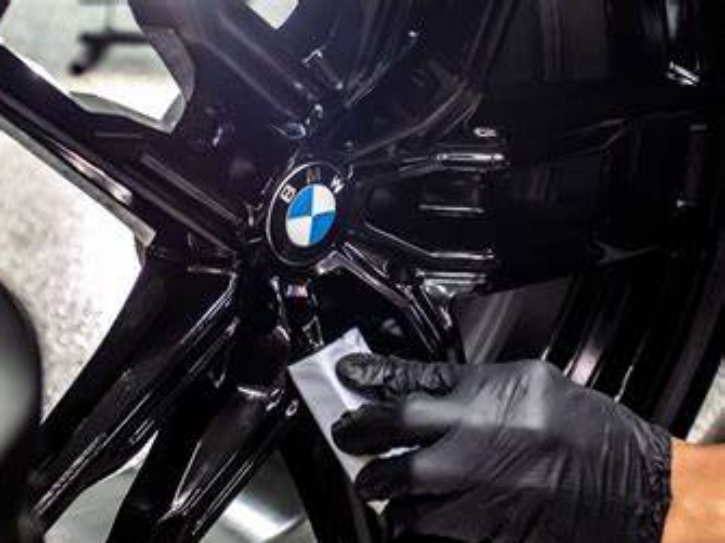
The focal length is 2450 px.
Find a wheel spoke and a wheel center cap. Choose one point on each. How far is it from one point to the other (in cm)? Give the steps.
Wheel spoke: at (133, 379), depth ≈ 150.9 cm
Wheel center cap: at (306, 215), depth ≈ 153.2 cm
Offset across the image ≈ 14.8 cm
Depth offset = 153.2 - 150.9 = 2.3 cm
Straight-line distance = √(offset across the image² + depth offset²) = √(14.8² + 2.3²) = 15.0 cm
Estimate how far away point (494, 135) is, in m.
1.579
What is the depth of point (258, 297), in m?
1.537
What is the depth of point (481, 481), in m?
1.420
